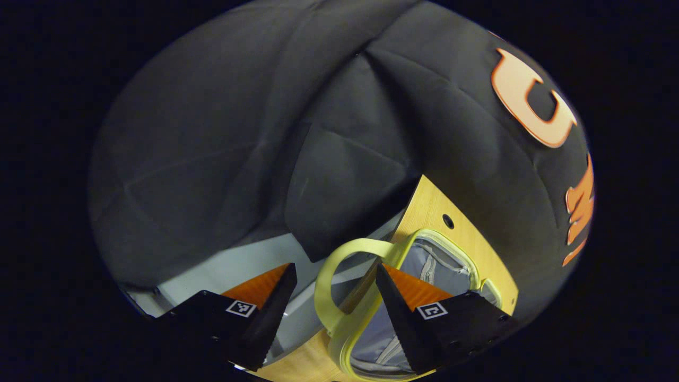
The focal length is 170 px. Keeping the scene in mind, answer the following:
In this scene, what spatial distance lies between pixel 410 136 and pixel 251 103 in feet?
1.517

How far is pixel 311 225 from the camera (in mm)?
769

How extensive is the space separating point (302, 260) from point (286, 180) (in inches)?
19.70

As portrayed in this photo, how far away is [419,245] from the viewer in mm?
252

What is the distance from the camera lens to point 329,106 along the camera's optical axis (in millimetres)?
444

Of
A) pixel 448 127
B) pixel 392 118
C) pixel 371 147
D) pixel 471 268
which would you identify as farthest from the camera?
pixel 371 147

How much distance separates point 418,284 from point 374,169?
52.3 cm

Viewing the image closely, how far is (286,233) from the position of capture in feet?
2.966

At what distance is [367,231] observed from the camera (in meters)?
0.715

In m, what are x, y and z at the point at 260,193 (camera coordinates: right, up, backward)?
(-0.282, 0.005, -0.568)

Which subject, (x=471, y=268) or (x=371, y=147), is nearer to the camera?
(x=471, y=268)

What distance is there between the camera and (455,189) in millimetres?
486

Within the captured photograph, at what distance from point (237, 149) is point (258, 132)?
0.072m

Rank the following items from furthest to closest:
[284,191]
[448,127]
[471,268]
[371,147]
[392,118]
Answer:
[284,191], [371,147], [392,118], [448,127], [471,268]

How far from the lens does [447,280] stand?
23.0cm

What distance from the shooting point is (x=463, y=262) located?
9.73 inches

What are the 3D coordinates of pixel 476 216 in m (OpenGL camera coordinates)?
(0.509, -0.093, -0.471)

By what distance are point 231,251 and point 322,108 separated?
2.706 ft

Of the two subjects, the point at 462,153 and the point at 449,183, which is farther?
the point at 449,183

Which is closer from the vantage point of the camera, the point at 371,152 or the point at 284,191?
the point at 371,152

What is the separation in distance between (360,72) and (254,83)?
30.1 cm

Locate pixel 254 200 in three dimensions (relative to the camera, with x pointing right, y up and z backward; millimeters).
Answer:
(-309, -26, -573)

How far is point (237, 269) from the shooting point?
64.3cm
